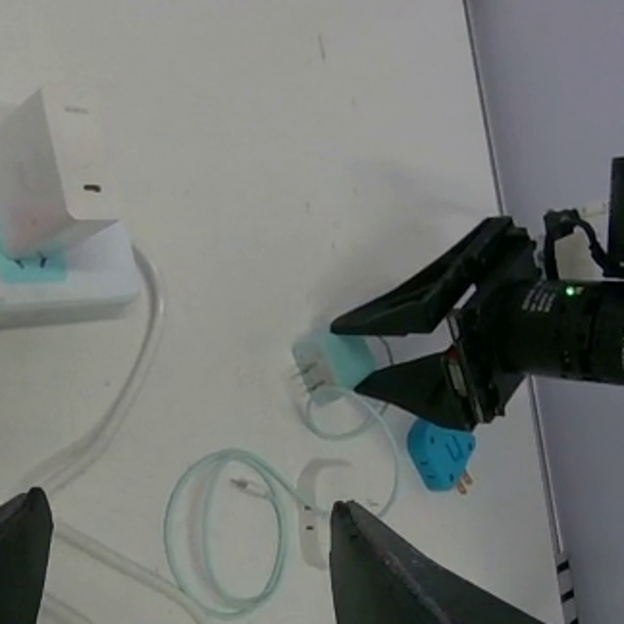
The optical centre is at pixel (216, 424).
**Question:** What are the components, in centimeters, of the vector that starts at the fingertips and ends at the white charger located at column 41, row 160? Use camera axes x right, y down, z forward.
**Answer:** -6.3, -12.1, 14.6

